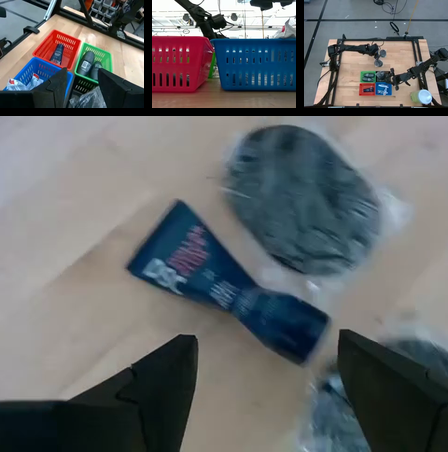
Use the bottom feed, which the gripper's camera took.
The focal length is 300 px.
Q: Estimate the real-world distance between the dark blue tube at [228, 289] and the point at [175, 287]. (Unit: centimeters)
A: 2.5 centimeters.
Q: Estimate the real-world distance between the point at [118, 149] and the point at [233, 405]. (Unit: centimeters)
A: 15.1 centimeters.
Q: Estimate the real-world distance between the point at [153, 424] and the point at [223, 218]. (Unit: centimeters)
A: 12.2 centimeters.
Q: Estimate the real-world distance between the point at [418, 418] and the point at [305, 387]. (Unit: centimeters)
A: 9.6 centimeters.
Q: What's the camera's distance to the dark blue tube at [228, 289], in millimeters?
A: 134 millimeters.
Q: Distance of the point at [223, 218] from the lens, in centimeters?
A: 16.7 centimeters.
